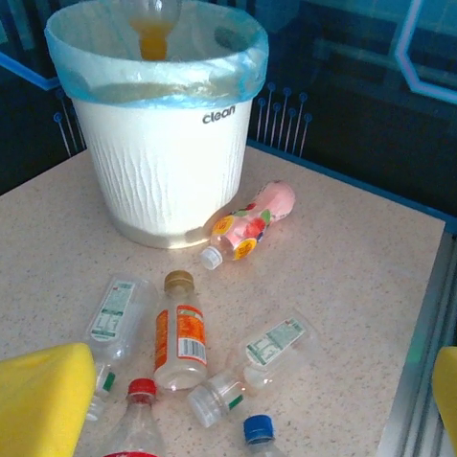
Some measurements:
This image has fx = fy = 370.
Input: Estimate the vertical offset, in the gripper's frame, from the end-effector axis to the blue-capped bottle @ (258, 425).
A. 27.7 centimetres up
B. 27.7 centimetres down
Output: B
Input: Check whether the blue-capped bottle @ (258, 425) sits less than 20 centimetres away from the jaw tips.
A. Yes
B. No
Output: B
